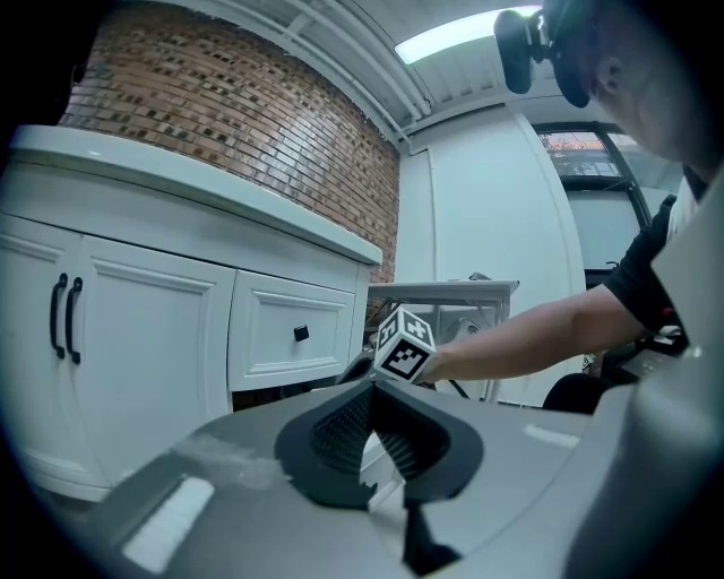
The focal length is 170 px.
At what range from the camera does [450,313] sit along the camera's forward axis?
1.050 meters

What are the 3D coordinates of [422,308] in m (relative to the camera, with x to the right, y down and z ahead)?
(0.410, 0.122, 1.160)

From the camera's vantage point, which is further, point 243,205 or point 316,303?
point 316,303

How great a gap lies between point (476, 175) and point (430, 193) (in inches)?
15.91

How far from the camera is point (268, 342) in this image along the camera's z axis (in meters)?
0.304

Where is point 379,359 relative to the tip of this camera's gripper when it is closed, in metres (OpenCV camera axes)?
(0.013, 0.040, 0.113)

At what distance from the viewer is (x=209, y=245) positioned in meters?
0.224

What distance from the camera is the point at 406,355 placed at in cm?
21.9

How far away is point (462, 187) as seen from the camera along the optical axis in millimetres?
1107

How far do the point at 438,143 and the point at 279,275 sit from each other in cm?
190.7

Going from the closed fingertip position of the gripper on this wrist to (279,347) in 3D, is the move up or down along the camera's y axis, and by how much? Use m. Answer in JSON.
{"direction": "down", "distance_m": 0.064}

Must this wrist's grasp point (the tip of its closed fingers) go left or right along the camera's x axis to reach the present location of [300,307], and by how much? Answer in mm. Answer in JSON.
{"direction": "left", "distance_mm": 144}

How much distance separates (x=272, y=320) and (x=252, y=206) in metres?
0.213

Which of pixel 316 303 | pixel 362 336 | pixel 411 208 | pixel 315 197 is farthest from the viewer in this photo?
pixel 411 208

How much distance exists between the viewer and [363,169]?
1.137 meters

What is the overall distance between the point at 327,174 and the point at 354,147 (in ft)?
1.441

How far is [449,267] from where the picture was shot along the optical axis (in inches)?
43.61

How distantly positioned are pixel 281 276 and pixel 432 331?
3.409ft

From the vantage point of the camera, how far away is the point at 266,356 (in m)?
0.300

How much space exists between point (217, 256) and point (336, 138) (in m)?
1.224

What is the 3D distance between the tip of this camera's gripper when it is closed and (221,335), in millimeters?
288

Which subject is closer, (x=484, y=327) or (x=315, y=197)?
(x=484, y=327)

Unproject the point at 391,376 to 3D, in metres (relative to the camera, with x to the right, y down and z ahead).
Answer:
(0.040, 0.123, 0.230)

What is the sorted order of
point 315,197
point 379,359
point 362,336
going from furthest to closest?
1. point 315,197
2. point 362,336
3. point 379,359

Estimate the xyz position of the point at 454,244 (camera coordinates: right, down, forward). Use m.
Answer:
(0.638, -0.328, 1.107)

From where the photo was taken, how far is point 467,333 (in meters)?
0.635
